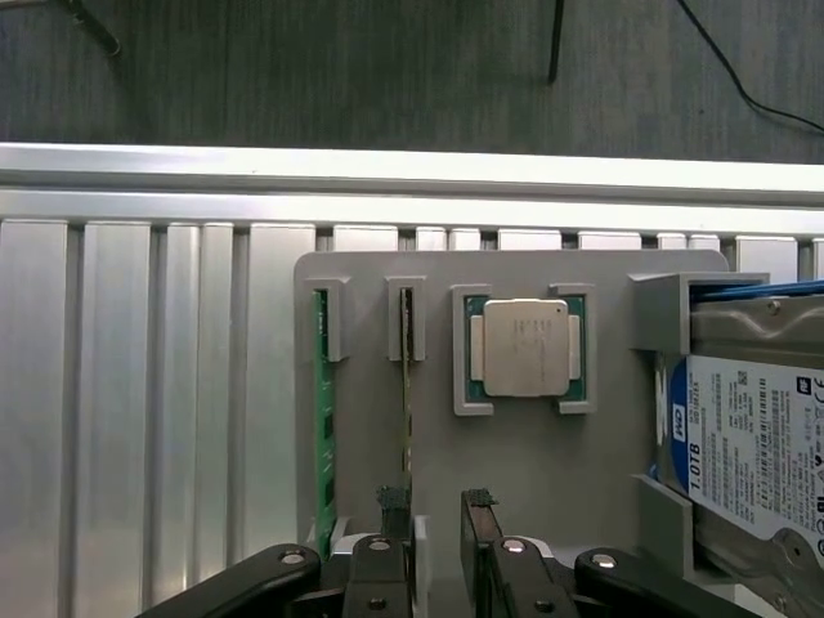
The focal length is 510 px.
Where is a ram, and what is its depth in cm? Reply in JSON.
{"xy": [408, 388], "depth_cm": 23.4}
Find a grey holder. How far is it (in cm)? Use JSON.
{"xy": [515, 465], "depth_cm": 23.8}
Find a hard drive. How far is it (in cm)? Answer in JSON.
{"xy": [747, 439], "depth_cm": 17.3}
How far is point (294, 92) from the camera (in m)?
1.082
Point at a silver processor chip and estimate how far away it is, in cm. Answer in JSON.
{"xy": [522, 349], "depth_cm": 22.5}
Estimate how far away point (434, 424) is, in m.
0.236
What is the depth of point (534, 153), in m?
1.104
